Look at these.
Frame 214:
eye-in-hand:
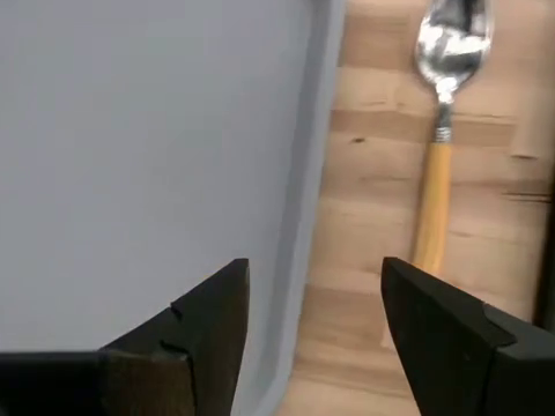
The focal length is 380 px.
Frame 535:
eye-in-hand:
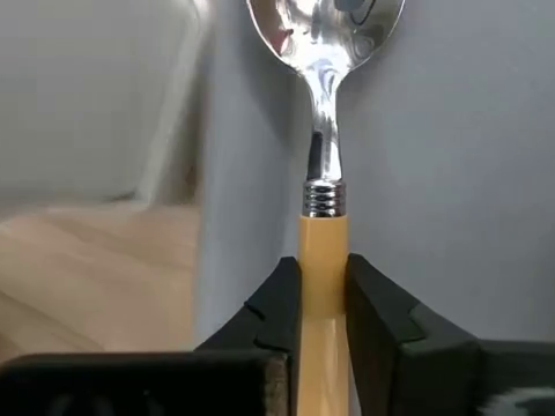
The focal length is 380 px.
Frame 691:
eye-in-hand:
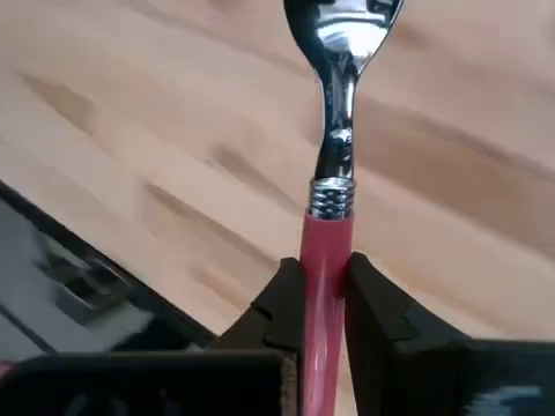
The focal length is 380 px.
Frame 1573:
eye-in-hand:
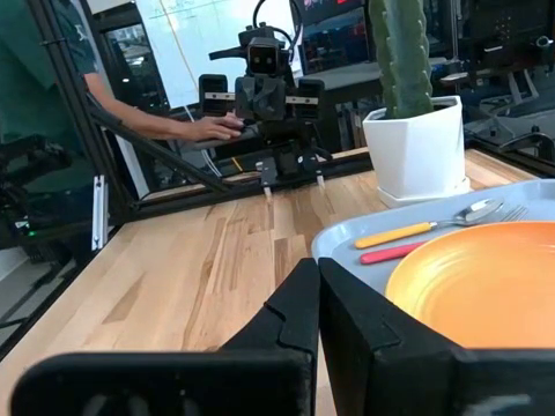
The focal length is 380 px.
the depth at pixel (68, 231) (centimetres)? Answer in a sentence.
The distance from the camera to pixel (68, 231) is 79.4 centimeters.
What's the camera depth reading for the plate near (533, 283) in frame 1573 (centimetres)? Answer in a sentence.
From the lens, the plate near (533, 283) in frame 1573 is about 34.2 centimeters away.
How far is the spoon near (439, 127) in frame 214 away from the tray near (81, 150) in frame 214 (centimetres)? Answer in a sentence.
In the real scene, the spoon near (439, 127) in frame 214 and the tray near (81, 150) in frame 214 are separated by 25.7 centimeters, point to point.
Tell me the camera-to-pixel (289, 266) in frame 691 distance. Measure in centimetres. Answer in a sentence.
Pixel (289, 266) in frame 691 appears at a camera distance of 9.7 centimeters.
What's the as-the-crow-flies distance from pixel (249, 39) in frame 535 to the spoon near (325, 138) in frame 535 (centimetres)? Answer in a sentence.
Going straight from pixel (249, 39) in frame 535 to the spoon near (325, 138) in frame 535 covers 4.3 centimeters.
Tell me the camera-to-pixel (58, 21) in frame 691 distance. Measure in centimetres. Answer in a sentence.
Measured from the camera, pixel (58, 21) in frame 691 is 33.1 centimeters away.
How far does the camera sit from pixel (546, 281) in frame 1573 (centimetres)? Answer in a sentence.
The depth of pixel (546, 281) in frame 1573 is 33.9 centimeters.
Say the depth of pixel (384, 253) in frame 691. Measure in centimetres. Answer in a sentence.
The distance between the lens and pixel (384, 253) in frame 691 is 25.7 centimeters.
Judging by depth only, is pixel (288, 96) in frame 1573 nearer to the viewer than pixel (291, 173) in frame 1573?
Yes.
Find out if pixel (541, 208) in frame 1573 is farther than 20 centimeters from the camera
Yes.
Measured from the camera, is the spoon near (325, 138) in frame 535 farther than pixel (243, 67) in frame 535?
No.
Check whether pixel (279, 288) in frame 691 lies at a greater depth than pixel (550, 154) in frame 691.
No.
